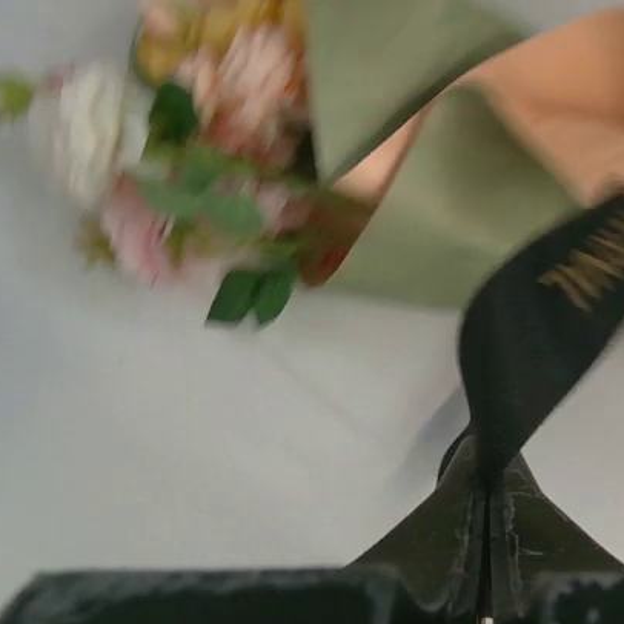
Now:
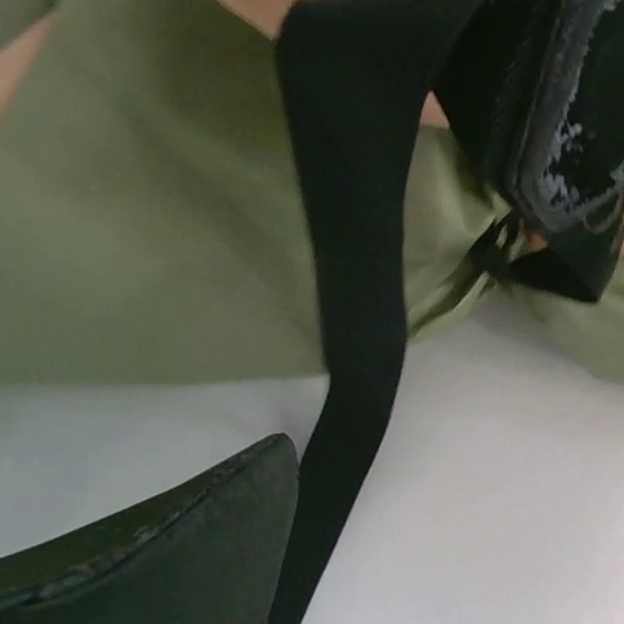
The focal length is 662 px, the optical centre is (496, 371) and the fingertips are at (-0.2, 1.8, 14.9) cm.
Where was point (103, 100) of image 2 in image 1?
[437, 158]
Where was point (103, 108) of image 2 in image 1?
[437, 162]
